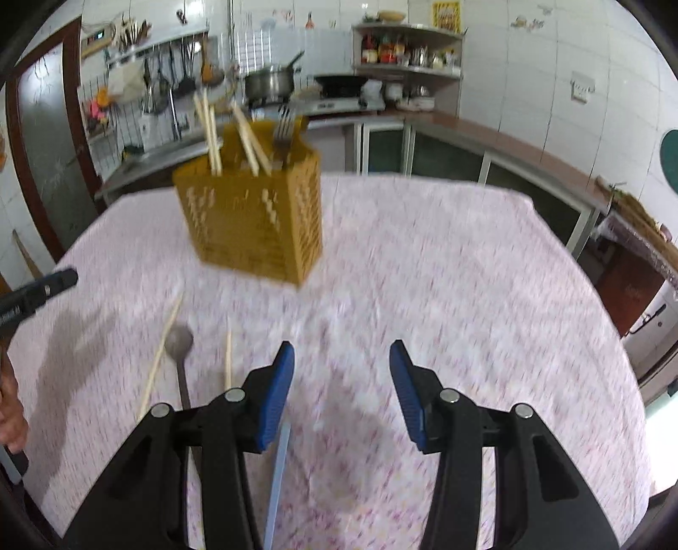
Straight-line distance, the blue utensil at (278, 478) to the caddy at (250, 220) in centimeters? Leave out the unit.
22.9
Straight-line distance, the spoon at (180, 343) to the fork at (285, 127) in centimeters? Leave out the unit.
24.9
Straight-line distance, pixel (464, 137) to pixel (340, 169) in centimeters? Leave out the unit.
65.9
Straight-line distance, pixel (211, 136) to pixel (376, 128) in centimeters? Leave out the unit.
112.6
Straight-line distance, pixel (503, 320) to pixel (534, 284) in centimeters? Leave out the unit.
9.9
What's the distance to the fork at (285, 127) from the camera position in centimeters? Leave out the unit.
24.1
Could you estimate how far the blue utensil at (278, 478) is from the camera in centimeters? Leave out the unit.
14.4
